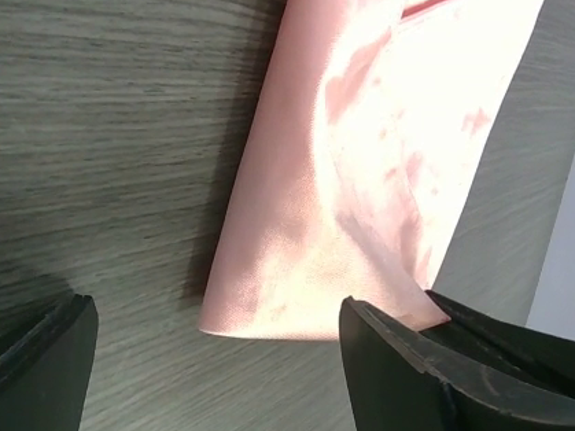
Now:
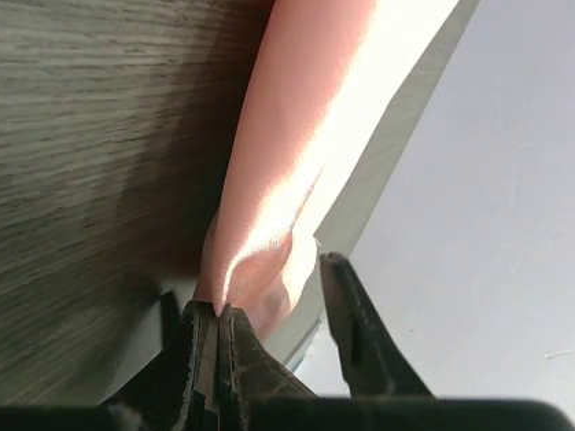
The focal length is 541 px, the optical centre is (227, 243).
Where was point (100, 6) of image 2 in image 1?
[113, 58]
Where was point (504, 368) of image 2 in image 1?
out of view
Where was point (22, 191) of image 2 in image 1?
[77, 200]
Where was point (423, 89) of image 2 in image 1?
[563, 127]
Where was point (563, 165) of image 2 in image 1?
out of view
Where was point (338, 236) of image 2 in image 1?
[495, 294]
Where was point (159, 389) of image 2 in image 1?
on the gripper
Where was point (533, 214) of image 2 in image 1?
out of view
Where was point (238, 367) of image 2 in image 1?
on the gripper
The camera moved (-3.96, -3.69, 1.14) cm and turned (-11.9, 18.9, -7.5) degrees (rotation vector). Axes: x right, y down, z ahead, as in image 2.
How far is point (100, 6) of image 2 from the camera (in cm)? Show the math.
Same point in image 1: (113, 58)
Lens distortion: small
Corrected for the turn = (113, 58) rotated by (11.9, -18.9, 7.5) degrees = (-80, -149)
Disparity in x = -80 − 100 = -180 px
Pixels from centre = -80 − 227 = -307 px
Depth = (focal length × move right − pixels from centre × move ahead) / disparity = (541 × (-3.96) − (-307) × 1.14) / (-180) = (-2142.36 − (-349.98)) / (-180) = -1792.38 / (-180) = 10.0 cm
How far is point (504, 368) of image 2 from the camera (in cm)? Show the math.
Same point in image 1: out of view, so can't triangulate
Depth ≈ 75.7 cm
